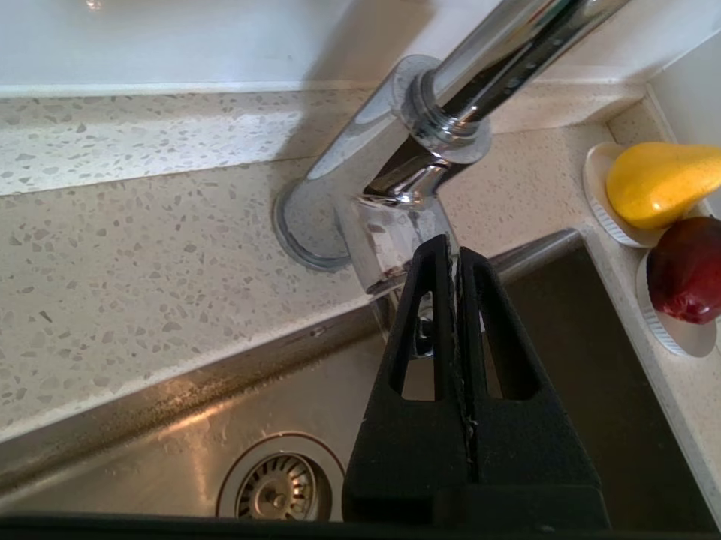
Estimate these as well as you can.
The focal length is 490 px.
closest between the pear at (x=666, y=184) and the spot at (x=152, y=208): the spot at (x=152, y=208)
3D distance between the pear at (x=666, y=184) and the spot at (x=152, y=208): 0.395 m
sensor-to-spot at (x=656, y=43) distance: 0.374 m
the spot at (x=291, y=443) z distance from camera: 0.438 m
distant one of the spot at (x=632, y=482), the spot at (x=120, y=29): the spot at (x=632, y=482)
estimated depth of the spot at (x=613, y=396): 0.437 m
depth reading for the spot at (x=668, y=272): 0.397 m
